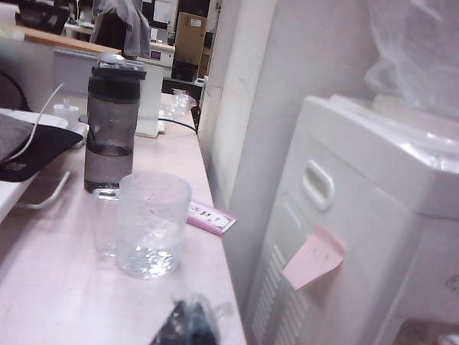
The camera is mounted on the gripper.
To be level with the plastic mug, the gripper must still advance 233 millimeters.
Relative to the gripper, the plastic mug is on the left.
The lateral correction needed for the pink note is to the right.
The camera is separated from the pink note by 406 millimeters.
